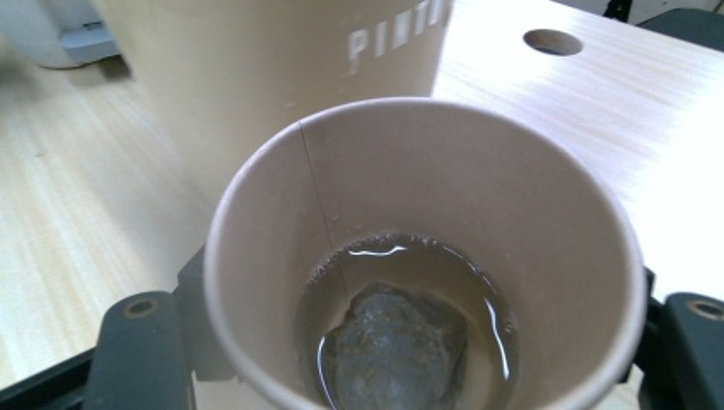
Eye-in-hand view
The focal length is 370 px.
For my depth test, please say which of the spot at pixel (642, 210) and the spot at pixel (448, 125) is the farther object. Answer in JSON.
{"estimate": "spot at pixel (642, 210)"}

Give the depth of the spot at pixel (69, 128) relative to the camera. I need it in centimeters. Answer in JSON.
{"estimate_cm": 24.2}

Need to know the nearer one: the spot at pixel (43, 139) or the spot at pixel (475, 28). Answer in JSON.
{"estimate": "spot at pixel (43, 139)"}

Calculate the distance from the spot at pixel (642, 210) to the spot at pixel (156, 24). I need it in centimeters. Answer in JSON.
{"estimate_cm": 23.6}

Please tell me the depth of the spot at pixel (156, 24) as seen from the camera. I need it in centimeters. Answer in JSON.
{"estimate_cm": 11.0}

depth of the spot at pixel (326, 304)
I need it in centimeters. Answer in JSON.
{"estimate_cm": 13.4}

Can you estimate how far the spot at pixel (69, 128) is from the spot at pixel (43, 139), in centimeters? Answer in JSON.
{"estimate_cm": 1.5}

